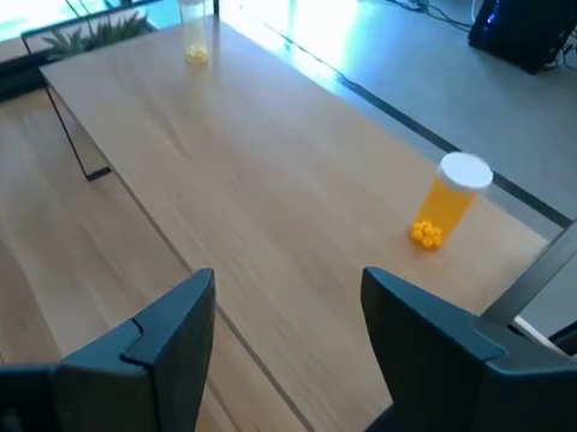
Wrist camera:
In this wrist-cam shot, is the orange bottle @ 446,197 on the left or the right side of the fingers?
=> right
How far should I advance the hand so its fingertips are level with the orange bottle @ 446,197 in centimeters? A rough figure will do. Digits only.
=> 11
